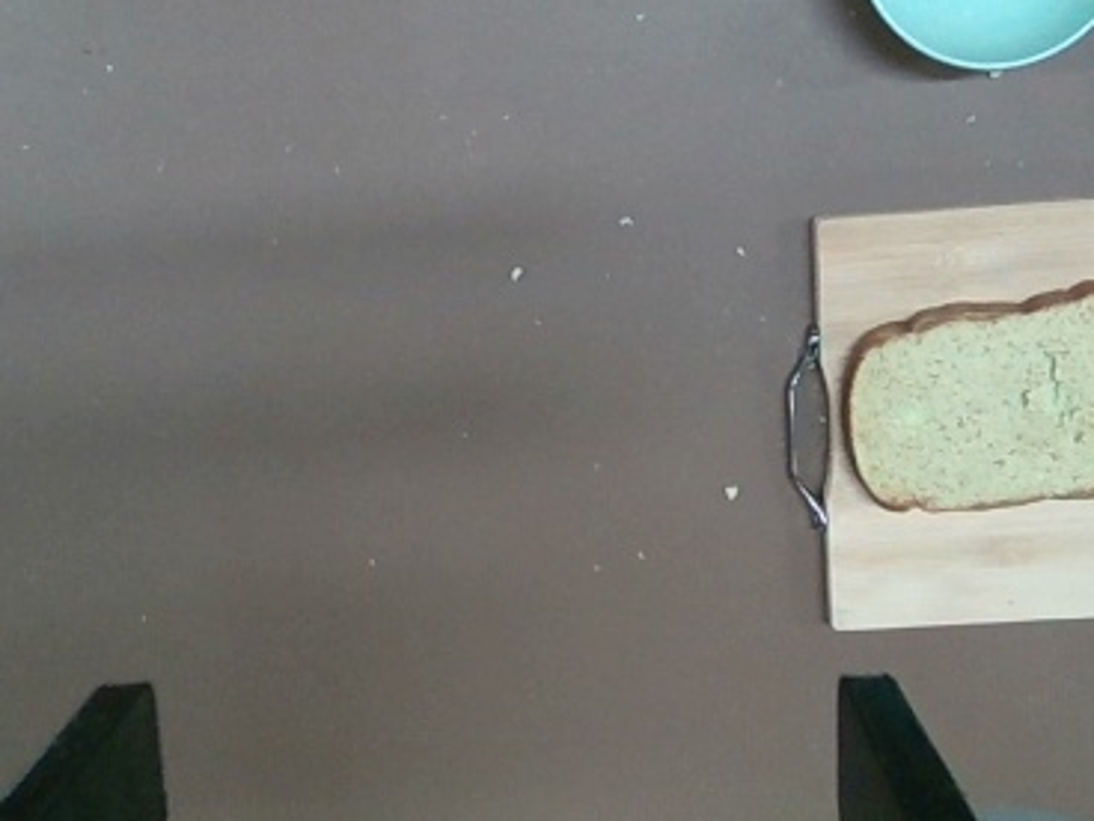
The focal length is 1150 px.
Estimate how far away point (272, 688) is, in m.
0.688
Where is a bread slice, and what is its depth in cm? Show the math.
Position in the image: (985, 400)
Opposite edges: (969, 304), (991, 506)
Apparent span = sqrt((991 - 969)**2 + (506 - 304)**2) = 203 px
True span ~ 11.4 cm
Distance from the camera = focal length * true span / apparent span = 1150 * 11.4 / 203 = 64.6 cm
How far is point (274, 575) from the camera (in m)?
0.674
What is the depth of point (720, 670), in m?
0.670
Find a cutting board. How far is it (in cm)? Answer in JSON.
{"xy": [1018, 554], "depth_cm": 63.5}
